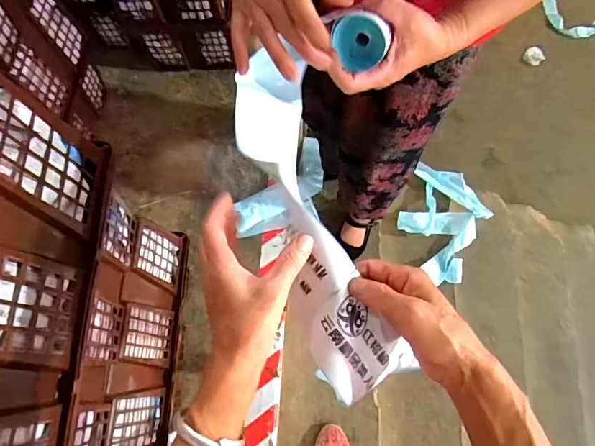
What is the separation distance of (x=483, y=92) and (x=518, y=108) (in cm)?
22.5

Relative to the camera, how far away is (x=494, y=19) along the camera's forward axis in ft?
1.503

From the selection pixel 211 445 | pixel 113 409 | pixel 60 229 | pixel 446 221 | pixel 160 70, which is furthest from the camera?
pixel 446 221

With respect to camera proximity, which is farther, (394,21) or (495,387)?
(394,21)

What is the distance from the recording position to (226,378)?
31.5 cm

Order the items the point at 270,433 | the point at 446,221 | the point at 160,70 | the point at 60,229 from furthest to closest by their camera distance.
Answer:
the point at 446,221 > the point at 160,70 > the point at 270,433 > the point at 60,229

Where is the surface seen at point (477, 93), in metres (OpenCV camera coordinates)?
(1.018, -0.734, 2.464)

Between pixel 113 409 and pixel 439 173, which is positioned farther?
pixel 439 173

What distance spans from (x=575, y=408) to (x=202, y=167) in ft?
5.047

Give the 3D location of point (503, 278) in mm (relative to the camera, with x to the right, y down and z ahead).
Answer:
(711, 193, 1504)

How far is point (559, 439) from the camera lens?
1523 mm

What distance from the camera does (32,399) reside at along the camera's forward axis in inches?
18.01

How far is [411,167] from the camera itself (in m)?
0.972

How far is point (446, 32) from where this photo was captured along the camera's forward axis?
440mm

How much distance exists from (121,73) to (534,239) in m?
1.605

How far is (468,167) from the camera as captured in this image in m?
2.423

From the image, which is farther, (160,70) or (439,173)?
(439,173)

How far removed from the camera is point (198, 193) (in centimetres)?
120.7

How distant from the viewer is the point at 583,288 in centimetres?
161.9

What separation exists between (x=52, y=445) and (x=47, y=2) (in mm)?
908

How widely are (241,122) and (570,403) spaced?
1697 mm

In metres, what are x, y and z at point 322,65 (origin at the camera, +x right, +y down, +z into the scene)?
(0.023, -0.141, 0.392)

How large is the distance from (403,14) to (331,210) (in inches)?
33.51
